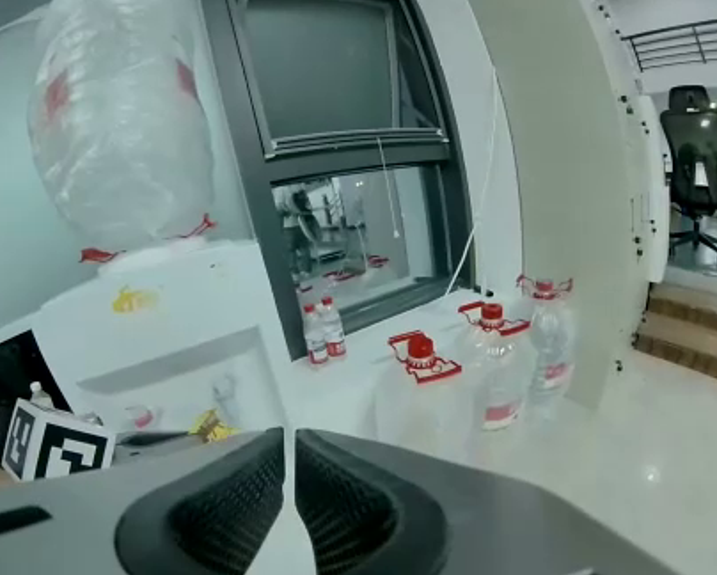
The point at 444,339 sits 94 cm from the camera.
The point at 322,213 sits 132 cm from the camera.
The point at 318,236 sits 136 cm from the camera.
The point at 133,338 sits 23 cm from the camera.
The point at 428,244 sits 160 cm from the camera.
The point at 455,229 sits 140 cm from the camera.
